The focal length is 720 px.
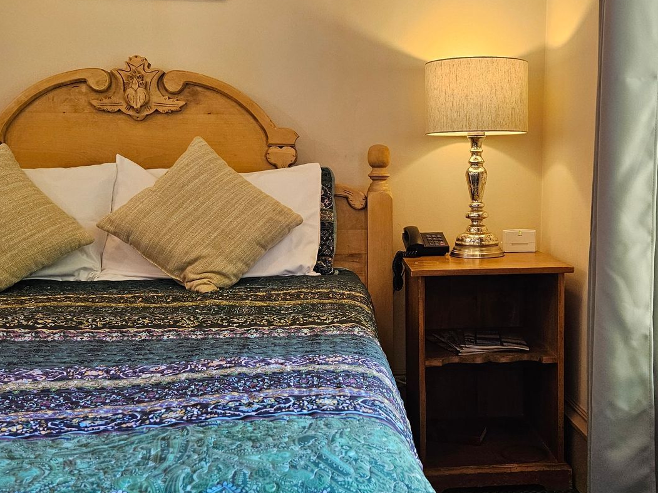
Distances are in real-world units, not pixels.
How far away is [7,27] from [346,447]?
245 cm

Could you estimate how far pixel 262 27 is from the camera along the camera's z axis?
283 centimetres

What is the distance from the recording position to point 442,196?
2.89 m

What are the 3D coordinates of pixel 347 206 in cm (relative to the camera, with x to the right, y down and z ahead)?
(8, -16, 279)

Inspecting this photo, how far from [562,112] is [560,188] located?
0.92 feet

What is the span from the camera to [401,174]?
2.88 meters

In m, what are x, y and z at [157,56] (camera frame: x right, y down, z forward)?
(-0.65, -0.74, 2.84)

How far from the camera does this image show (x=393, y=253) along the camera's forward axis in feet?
9.35

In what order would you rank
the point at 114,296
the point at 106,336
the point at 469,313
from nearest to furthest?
the point at 106,336
the point at 114,296
the point at 469,313

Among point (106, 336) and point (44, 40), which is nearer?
point (106, 336)

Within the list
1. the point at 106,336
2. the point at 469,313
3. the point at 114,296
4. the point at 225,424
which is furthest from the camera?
the point at 469,313

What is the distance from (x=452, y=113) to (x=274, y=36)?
806 millimetres

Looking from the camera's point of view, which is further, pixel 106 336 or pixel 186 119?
pixel 186 119

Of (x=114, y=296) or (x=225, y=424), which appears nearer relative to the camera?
(x=225, y=424)

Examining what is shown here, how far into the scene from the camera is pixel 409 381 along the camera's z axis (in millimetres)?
2653

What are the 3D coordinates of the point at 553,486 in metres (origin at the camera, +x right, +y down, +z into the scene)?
(0.74, 0.79, 2.33)

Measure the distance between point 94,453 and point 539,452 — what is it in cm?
181

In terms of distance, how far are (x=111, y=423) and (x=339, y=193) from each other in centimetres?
174

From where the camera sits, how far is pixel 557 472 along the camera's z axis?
7.64ft

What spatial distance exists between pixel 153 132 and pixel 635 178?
6.13ft

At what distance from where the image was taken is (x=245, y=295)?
214 cm

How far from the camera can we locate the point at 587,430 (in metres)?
2.19

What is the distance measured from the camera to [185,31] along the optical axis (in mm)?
2830
